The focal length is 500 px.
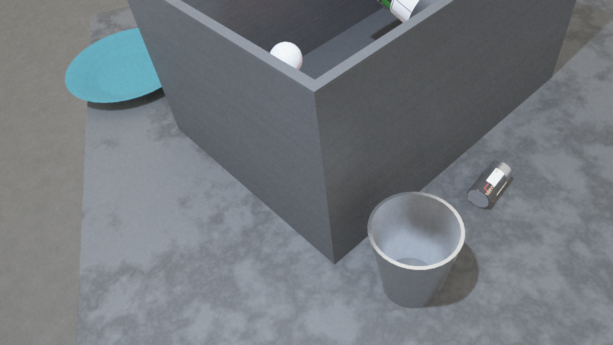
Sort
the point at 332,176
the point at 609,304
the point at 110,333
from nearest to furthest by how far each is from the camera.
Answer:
the point at 332,176
the point at 609,304
the point at 110,333

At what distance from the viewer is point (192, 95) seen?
540 mm

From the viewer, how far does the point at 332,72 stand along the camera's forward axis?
1.146 feet

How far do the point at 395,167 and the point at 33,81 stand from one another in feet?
8.120

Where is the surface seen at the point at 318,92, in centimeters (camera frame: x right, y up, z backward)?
(0.8, 5.5, -34.0)

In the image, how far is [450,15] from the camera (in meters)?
0.405

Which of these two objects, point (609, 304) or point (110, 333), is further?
point (110, 333)

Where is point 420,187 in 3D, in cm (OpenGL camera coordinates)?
(12.5, -1.7, -54.6)

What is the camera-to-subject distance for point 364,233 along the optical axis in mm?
508

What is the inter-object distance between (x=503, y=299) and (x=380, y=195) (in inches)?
5.77

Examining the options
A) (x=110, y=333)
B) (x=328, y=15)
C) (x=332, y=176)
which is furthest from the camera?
(x=328, y=15)

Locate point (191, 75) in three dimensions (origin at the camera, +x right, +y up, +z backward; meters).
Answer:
(-0.117, 0.099, -0.505)

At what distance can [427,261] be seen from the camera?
48.1 centimetres

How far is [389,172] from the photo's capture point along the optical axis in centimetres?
47.6

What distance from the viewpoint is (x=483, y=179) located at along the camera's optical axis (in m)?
0.519

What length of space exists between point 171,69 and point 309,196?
22.5 cm

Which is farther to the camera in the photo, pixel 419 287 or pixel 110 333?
pixel 110 333

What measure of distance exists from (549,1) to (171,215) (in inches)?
18.57

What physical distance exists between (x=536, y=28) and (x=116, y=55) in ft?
1.997

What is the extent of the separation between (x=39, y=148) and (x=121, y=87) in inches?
63.22

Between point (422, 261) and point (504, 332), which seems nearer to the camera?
point (504, 332)

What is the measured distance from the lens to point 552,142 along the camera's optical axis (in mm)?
577

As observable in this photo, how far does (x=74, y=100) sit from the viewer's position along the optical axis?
90.46 inches
